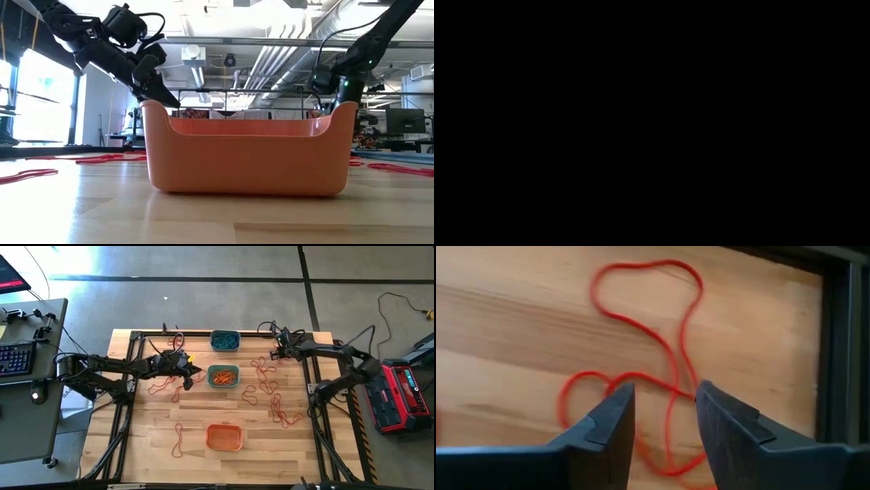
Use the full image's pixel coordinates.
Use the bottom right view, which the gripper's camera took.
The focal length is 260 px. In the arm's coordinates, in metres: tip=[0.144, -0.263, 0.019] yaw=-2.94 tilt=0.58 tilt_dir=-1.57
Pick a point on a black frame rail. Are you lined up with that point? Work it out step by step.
Black frame rail: pixel (840, 348)
Going straight down, the gripper lands at: (657, 393)
Gap right in the image ≈ 0.105 m
Gap up in the image ≈ 0.025 m
Image right, in the arm's axes = (cos(yaw), sin(yaw)) = (cos(-2.94), sin(-2.94)) = (-0.980, -0.200)
Image up, in the arm's axes = (-sin(yaw), cos(yaw)) = (0.200, -0.980)
Move = gap right × image right + gap up × image up = 0.105 × (-0.980, -0.200) + 0.025 × (0.200, -0.980) = (-0.098, -0.045) m
Target = tip + move = (0.144, -0.263) + (-0.098, -0.045) = (0.046, -0.308) m
Distance to move = √((-0.098)² + (-0.045)²) = 0.108 m
Lined up (within 0.02 m)? 0.108 ≥ 0.02, so no
